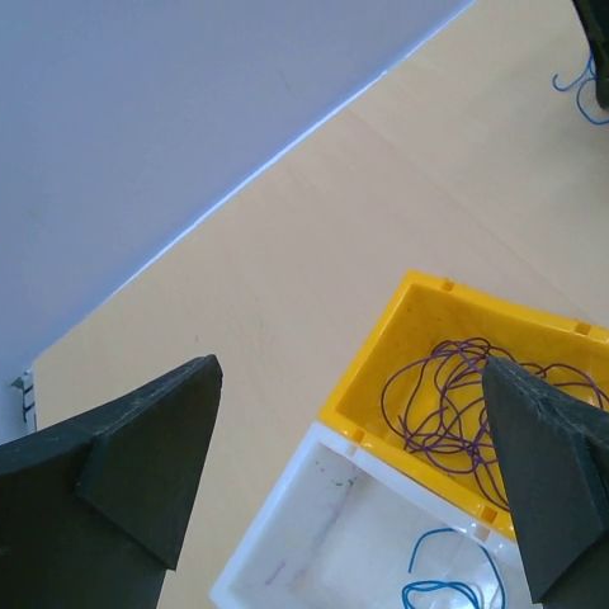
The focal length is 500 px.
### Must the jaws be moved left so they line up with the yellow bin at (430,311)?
no

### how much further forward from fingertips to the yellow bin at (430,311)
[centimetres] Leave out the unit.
14.1

